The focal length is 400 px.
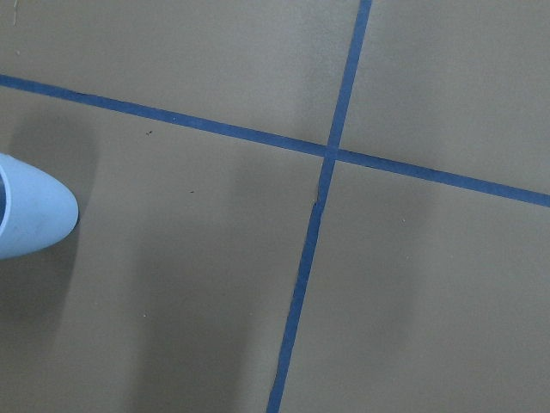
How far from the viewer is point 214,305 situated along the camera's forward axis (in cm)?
33.8

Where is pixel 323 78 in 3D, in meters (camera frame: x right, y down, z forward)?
(0.042, -0.112, 0.351)

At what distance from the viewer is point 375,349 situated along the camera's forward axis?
33.2cm

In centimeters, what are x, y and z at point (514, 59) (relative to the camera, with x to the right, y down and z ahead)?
(21.0, -12.8, 34.8)

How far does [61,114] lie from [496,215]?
1.278ft

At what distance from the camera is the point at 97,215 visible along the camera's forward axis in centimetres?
34.6

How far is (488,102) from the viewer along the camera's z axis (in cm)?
34.6

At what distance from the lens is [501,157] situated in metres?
0.342

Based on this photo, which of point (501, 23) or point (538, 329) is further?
point (501, 23)

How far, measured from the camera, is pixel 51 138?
0.352m

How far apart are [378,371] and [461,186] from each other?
0.561 feet

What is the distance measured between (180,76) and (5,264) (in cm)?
22.5

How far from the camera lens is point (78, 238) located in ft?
1.132

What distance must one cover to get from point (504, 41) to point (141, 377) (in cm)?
42.8

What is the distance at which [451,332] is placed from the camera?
331mm

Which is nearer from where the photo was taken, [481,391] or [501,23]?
[481,391]

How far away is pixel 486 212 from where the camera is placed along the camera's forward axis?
0.339m

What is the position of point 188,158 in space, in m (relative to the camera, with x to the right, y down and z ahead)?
(-0.076, -0.041, 0.348)

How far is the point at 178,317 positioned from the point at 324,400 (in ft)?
0.459

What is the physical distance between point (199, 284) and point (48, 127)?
194 millimetres
